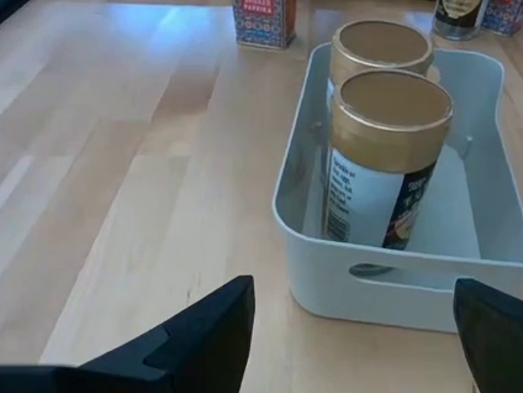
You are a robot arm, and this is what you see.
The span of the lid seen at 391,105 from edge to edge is 0.055 metres.
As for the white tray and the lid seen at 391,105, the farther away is the white tray.
